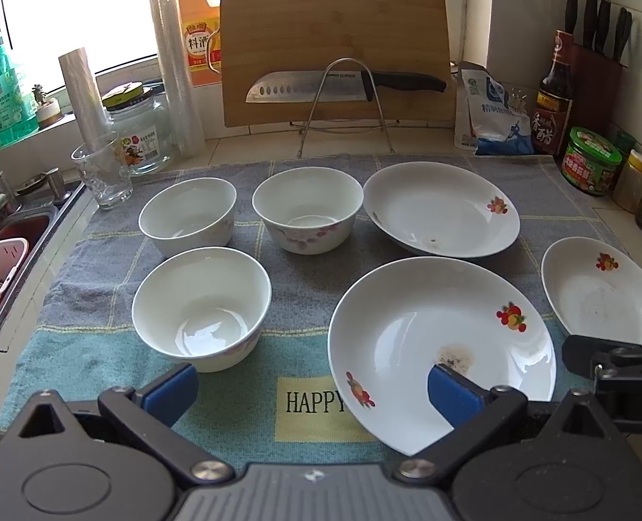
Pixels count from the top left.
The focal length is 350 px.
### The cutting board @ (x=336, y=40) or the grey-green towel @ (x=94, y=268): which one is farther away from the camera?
Probably the cutting board.

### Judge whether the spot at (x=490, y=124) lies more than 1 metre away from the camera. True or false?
false

